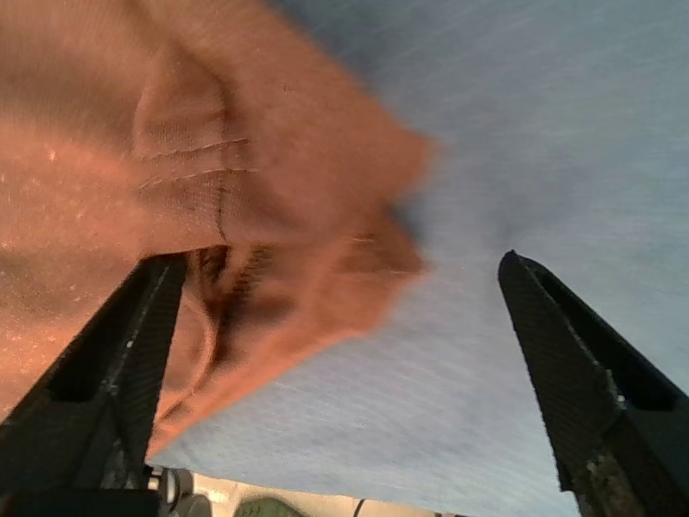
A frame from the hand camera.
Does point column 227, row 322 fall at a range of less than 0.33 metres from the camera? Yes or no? yes
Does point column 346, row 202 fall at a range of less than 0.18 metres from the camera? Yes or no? yes
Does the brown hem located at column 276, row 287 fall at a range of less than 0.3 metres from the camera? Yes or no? yes
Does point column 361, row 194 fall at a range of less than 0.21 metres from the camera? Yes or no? yes
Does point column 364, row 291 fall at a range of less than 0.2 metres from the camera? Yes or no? yes
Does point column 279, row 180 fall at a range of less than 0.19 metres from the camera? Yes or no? yes
